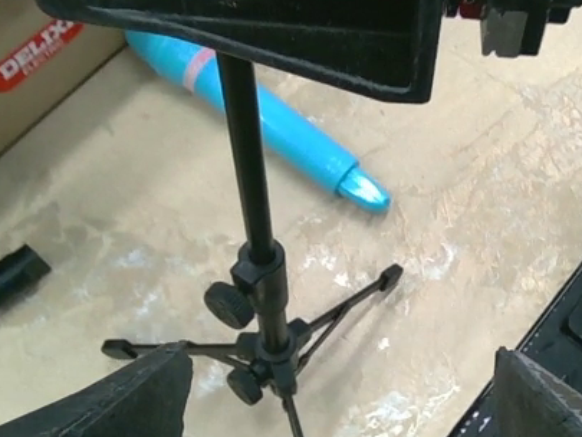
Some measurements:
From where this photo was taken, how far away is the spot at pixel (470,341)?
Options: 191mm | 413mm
413mm
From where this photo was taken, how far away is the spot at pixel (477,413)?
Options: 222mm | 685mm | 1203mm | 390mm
390mm
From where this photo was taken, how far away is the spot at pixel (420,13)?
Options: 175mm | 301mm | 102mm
102mm
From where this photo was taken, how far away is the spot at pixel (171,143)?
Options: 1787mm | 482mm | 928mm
482mm
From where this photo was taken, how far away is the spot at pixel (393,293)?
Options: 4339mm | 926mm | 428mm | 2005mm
428mm
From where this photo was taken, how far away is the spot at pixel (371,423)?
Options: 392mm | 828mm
392mm
